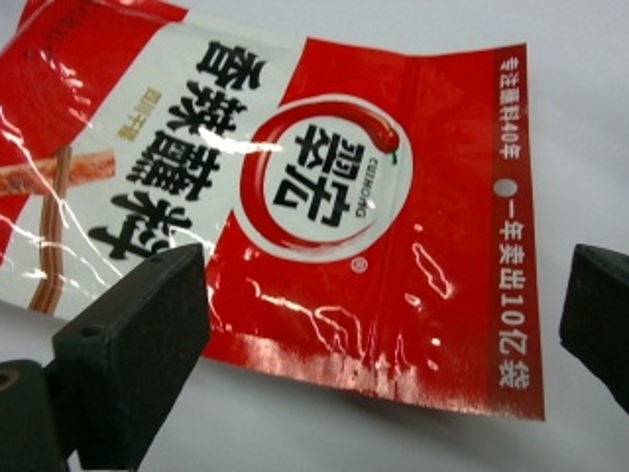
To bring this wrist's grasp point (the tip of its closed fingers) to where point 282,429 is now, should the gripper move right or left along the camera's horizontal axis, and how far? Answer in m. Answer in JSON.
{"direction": "left", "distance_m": 0.027}

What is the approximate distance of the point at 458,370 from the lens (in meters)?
0.113

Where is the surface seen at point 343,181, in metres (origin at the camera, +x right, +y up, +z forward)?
(0.011, 0.020, 0.157)

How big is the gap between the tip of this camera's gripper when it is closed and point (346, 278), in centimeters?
2.6

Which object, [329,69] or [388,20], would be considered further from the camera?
[388,20]

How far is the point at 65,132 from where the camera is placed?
15.2 cm

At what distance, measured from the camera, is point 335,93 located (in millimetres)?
186

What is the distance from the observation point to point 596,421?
0.127 meters

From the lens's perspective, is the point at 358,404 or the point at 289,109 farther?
the point at 289,109

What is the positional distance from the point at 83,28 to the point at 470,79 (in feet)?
0.527

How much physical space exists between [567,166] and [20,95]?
212 millimetres

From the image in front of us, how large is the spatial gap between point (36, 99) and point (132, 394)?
132 mm

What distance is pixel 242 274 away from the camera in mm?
139

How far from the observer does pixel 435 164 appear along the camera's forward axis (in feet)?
0.520

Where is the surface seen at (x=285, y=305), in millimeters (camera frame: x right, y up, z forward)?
(-8, -21, 132)

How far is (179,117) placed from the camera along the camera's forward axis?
17.0 cm

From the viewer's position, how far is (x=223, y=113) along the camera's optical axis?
0.575 ft

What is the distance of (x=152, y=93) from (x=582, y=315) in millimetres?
163

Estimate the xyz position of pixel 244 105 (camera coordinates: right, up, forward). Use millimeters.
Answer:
(-28, 54, 179)

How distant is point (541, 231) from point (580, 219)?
0.063 feet

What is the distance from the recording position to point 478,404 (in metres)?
0.106

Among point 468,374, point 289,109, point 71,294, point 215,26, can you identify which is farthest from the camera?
point 215,26

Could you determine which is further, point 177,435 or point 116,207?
point 116,207

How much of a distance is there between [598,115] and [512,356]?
5.77 inches

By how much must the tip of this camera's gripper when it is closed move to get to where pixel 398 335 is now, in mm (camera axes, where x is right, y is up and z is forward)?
(7, -22, 12)

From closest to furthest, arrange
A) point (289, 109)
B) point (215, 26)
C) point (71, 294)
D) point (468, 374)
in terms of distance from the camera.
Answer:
point (468, 374) → point (71, 294) → point (289, 109) → point (215, 26)

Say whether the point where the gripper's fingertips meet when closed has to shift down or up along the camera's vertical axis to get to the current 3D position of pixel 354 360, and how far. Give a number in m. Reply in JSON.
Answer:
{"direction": "down", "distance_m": 0.029}
